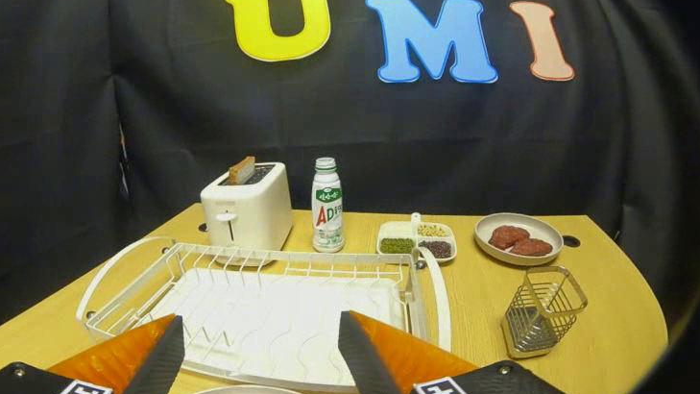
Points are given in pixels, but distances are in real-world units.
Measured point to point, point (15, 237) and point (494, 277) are forty-two inches apart.
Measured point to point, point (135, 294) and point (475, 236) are twenty-four inches apart.
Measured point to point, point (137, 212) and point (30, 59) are twenty-seven inches apart.
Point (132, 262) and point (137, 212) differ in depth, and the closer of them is point (132, 262).
